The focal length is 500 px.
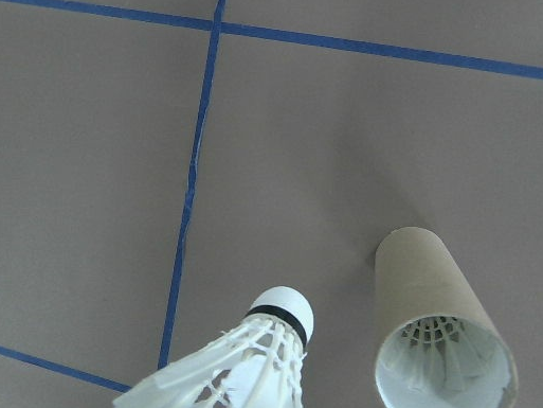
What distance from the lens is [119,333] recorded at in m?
0.542

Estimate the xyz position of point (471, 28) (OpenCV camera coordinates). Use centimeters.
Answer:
(17.2, -15.1, 42.9)

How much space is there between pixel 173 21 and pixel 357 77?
0.188 m

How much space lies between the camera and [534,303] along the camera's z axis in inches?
17.58

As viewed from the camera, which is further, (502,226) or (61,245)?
(61,245)

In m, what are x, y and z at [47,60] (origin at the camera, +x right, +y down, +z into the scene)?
(-0.236, -0.150, 0.519)

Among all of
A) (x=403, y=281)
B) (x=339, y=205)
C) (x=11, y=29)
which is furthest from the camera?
(x=11, y=29)

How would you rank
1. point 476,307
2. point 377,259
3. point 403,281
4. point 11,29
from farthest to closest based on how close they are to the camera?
point 11,29, point 377,259, point 403,281, point 476,307

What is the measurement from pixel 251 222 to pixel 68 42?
0.266 meters

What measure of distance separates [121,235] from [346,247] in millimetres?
236

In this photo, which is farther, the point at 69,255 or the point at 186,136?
the point at 69,255

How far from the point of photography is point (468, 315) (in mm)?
248

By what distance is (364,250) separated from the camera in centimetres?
47.3

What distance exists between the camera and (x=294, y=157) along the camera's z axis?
0.476 m

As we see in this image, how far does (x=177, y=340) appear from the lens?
52.8cm

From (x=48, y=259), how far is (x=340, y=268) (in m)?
0.321

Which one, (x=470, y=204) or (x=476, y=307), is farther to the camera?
(x=470, y=204)

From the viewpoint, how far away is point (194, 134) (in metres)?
0.494

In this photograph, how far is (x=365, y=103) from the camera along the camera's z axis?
0.456 metres

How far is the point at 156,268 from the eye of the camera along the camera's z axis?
0.522 metres

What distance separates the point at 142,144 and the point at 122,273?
0.140 m

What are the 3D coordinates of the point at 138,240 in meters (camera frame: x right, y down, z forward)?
(-0.140, 0.038, 0.522)

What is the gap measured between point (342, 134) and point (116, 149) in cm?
23.2
